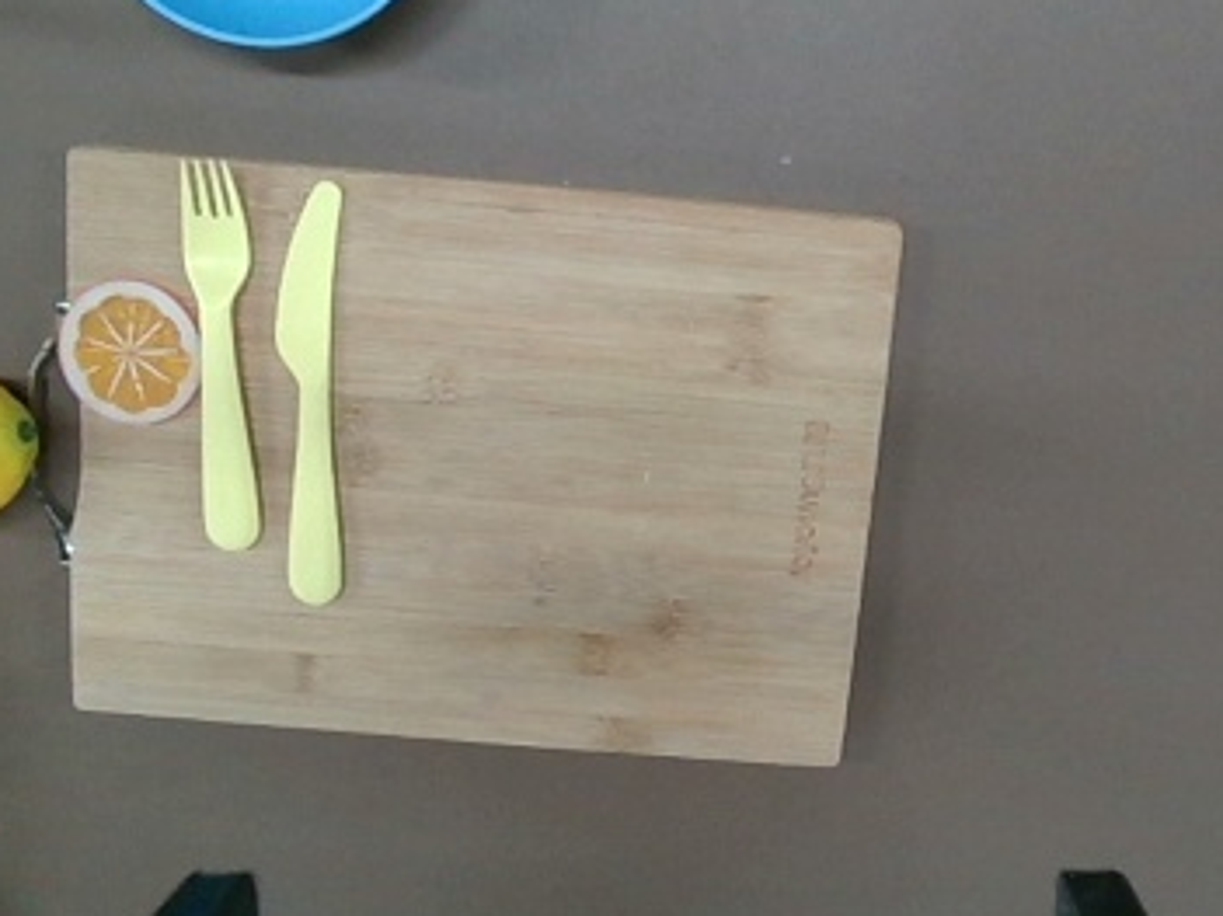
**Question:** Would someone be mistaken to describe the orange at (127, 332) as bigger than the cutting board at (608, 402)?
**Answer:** Yes

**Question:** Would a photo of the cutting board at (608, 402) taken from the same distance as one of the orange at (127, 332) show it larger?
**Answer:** Yes

